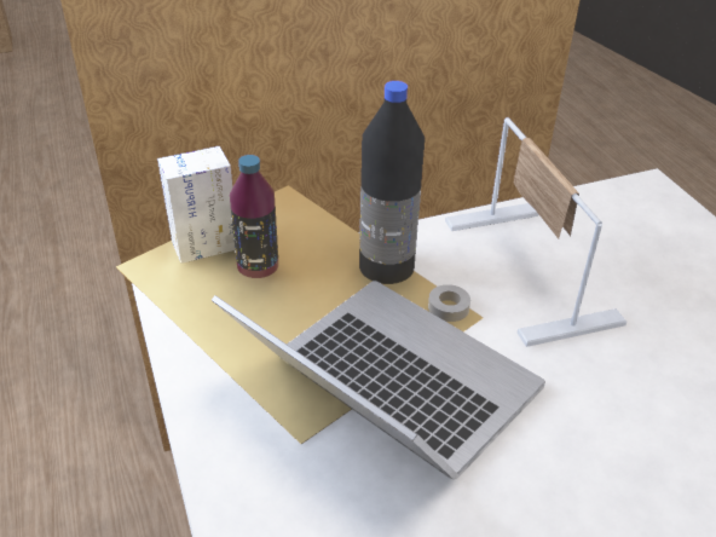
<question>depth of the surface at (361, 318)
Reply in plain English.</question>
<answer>The depth is 1.15 m.</answer>
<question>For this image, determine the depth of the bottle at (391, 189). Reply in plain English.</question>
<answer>Approximately 1.11 m.</answer>
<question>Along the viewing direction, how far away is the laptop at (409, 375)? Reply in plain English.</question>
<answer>Somewhere near 1.06 m.</answer>
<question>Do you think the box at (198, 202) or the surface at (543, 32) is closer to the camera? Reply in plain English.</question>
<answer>Closer: the box at (198, 202)</answer>
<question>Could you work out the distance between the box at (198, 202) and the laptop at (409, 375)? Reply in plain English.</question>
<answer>Just about 0.42 m.</answer>
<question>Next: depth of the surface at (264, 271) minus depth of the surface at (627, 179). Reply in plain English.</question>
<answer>Close to -0.24 m.</answer>
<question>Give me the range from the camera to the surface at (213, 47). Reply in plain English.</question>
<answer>Estimated at 1.41 m.</answer>
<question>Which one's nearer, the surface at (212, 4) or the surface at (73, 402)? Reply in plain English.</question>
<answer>The nearer one is the surface at (212, 4).</answer>
